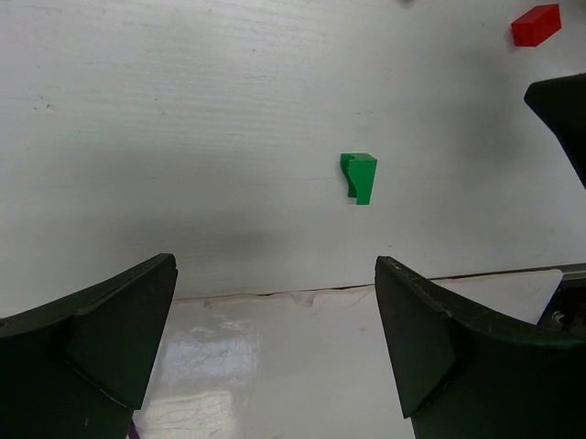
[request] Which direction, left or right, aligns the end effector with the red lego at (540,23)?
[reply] right
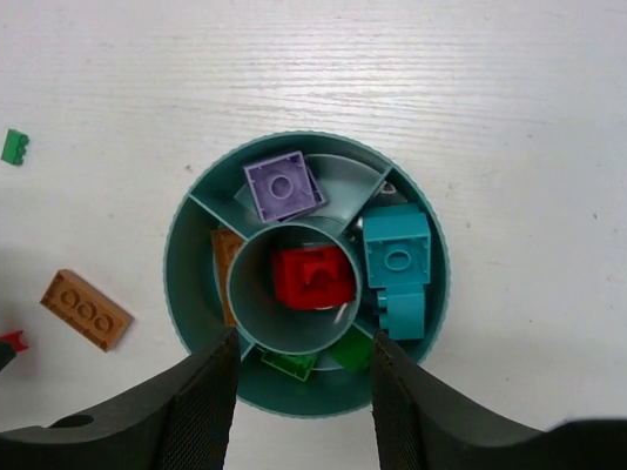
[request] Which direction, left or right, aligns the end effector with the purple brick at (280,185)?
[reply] left
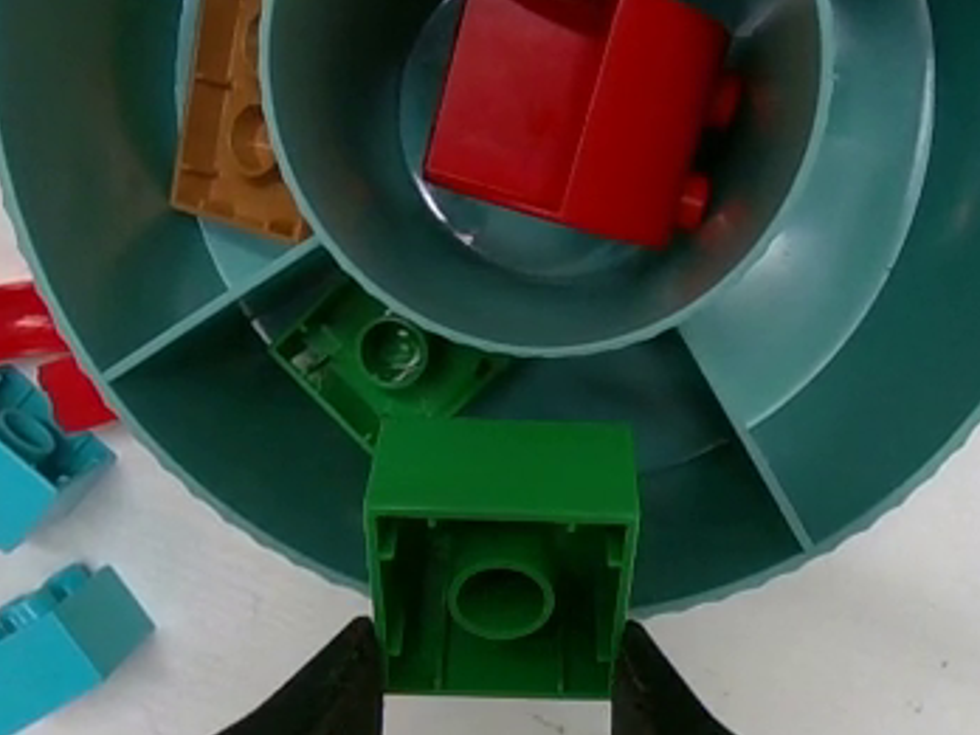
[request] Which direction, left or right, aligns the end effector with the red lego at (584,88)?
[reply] right
